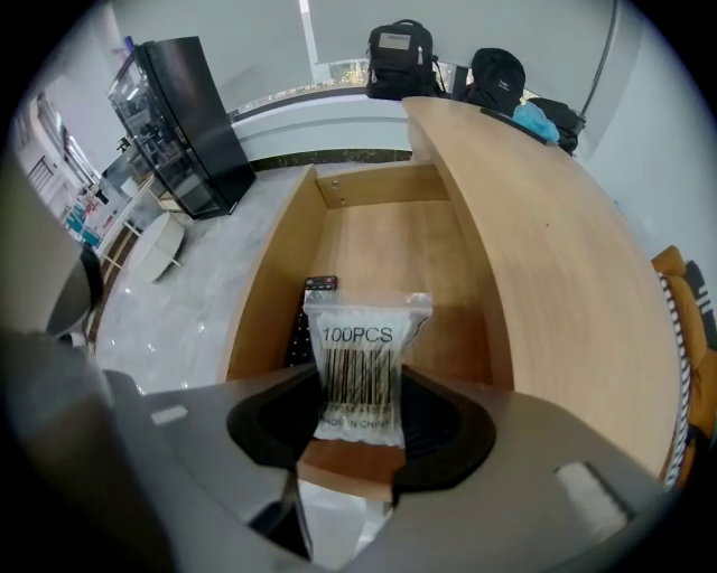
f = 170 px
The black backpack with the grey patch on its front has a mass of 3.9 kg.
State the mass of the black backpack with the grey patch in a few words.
3.9 kg

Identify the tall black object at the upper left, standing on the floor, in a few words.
glass-fronted cabinet or fridge

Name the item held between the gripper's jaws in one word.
bag

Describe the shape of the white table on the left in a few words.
round

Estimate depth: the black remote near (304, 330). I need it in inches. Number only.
6.9

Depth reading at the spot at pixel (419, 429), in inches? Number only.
2.6

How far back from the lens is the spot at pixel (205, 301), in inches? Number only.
22.3

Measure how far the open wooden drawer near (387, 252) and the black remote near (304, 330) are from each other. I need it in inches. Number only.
5.5

